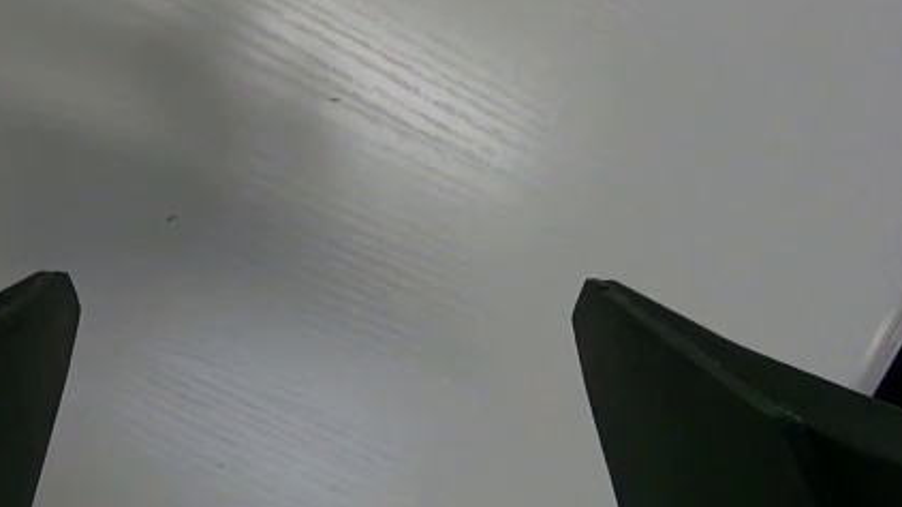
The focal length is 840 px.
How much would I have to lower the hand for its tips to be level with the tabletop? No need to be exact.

approx. 5 inches

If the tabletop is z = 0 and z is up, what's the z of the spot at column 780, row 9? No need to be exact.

approx. 0 inches

